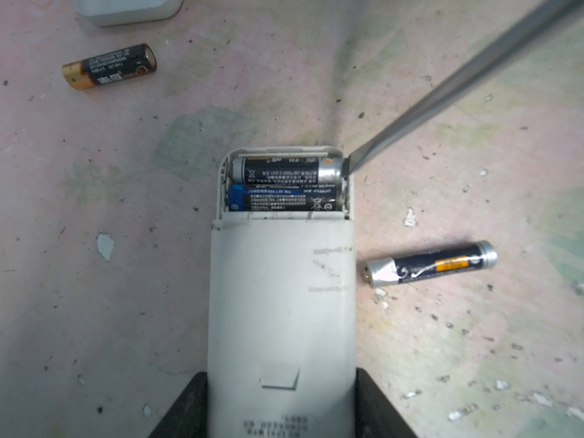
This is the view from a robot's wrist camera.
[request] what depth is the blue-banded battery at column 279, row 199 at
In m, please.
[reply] Close to 0.096 m.
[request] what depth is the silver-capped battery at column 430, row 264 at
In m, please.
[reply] Close to 0.090 m.
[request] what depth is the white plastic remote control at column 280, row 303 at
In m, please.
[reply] Close to 0.084 m.
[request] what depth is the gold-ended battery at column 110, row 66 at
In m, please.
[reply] Close to 0.115 m.
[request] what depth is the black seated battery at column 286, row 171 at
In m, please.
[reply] Close to 0.097 m.
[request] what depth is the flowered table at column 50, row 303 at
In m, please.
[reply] Close to 0.112 m.
